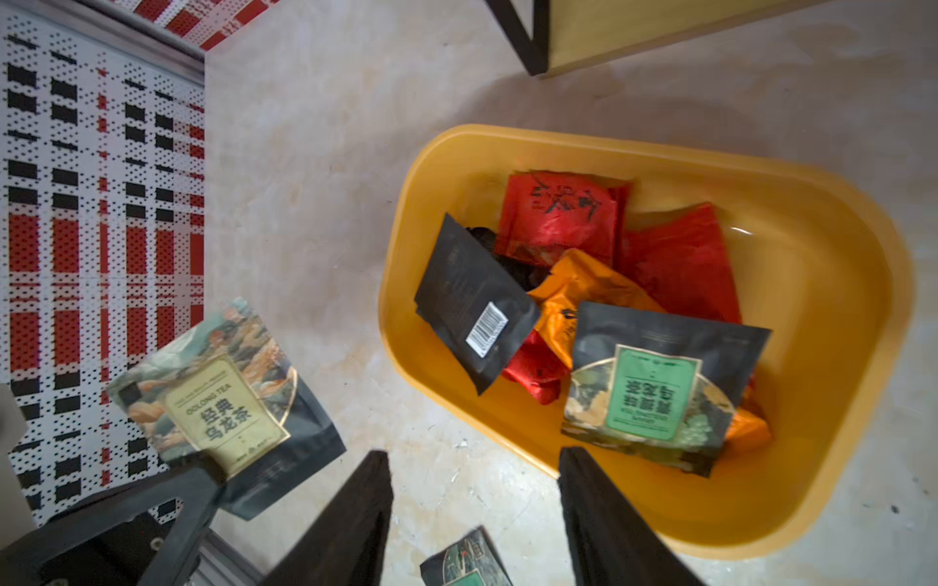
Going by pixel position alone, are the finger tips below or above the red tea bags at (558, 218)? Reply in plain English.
The finger tips appear below the red tea bags at (558, 218) in the shot.
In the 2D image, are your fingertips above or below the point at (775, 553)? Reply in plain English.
In the 2D image, the fingertips are above the point at (775, 553).
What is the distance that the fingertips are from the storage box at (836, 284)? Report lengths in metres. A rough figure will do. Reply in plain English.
Straight-line range from the fingertips to the storage box at (836, 284): 0.20 m.
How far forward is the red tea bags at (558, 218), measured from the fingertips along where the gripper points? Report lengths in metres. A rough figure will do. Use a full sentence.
In the pointing direction, the distance still to close between the jaws and the red tea bags at (558, 218) is 0.14 m.
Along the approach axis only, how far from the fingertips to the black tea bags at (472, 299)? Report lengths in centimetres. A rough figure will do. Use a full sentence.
Measured along the approach axis, the fingertips are short of the black tea bags at (472, 299) by 13 cm.
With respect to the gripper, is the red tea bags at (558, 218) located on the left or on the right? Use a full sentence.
The side of the gripper that the red tea bags at (558, 218) is on is the right.
